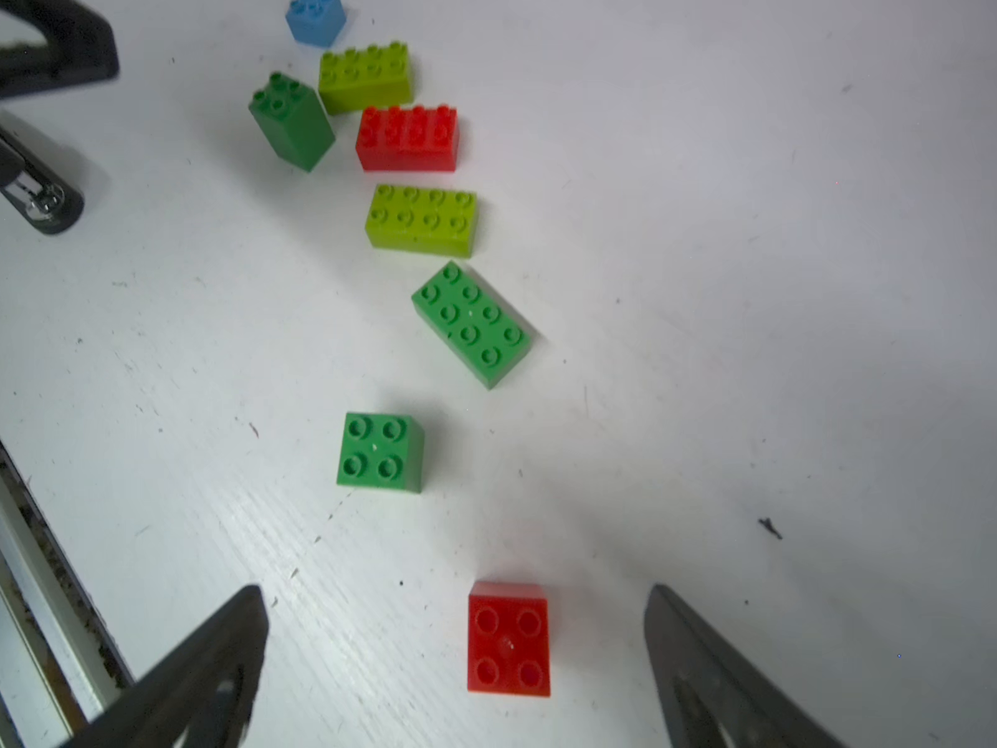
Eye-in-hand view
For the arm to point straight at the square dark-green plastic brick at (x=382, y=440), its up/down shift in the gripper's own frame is 23 millimetres down.
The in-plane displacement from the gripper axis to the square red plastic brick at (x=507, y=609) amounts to 23 millimetres right and 65 millimetres down.
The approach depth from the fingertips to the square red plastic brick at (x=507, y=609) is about 48 millimetres.
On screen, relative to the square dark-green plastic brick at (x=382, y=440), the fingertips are lower.
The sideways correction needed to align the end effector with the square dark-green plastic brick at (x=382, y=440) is 31 millimetres left.
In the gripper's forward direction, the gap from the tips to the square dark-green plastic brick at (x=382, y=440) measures 95 millimetres.
